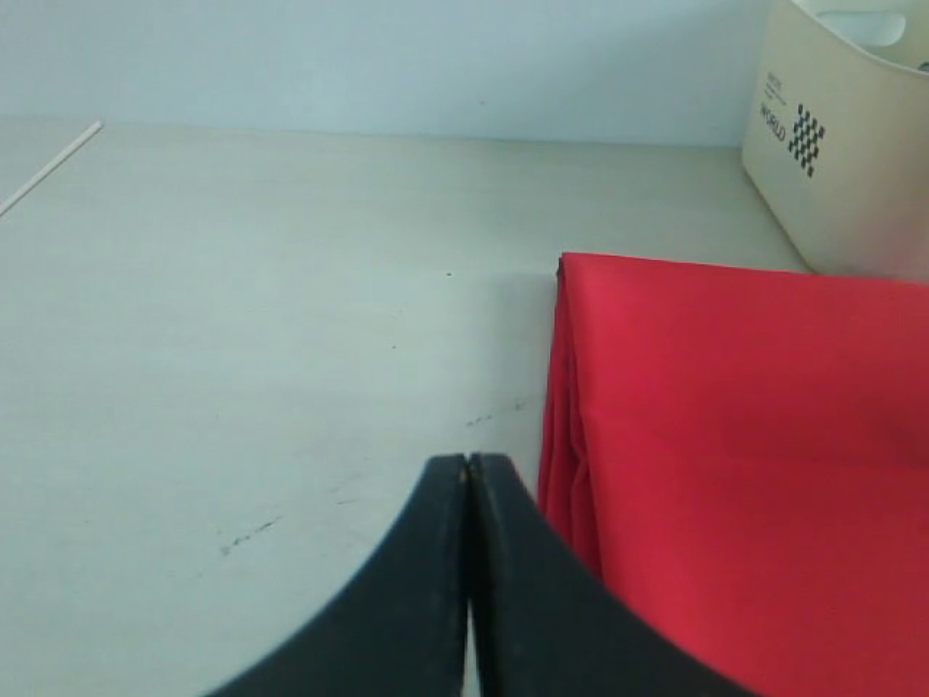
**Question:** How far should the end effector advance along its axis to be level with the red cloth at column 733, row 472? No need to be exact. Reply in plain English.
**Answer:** That'd be 178 mm.

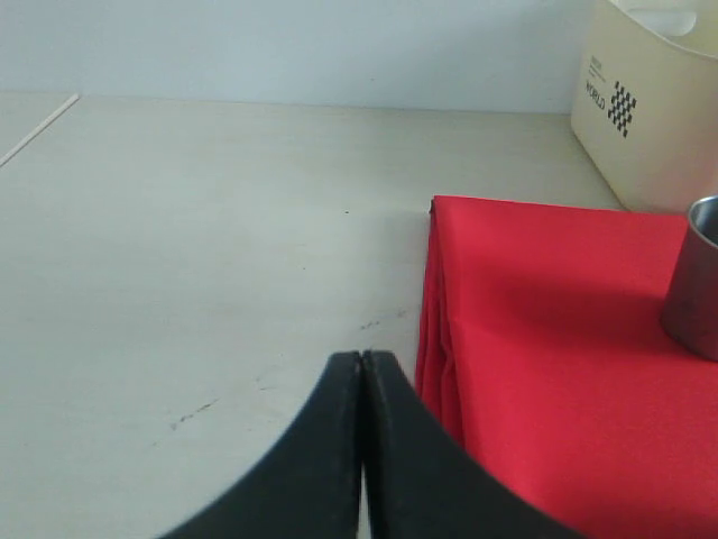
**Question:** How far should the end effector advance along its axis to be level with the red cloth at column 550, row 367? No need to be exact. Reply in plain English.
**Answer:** That'd be 175 mm.

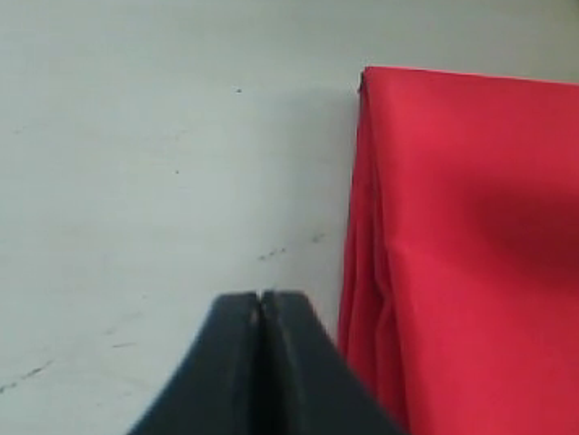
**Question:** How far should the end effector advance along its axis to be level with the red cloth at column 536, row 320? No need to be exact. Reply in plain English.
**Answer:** That'd be 174 mm.

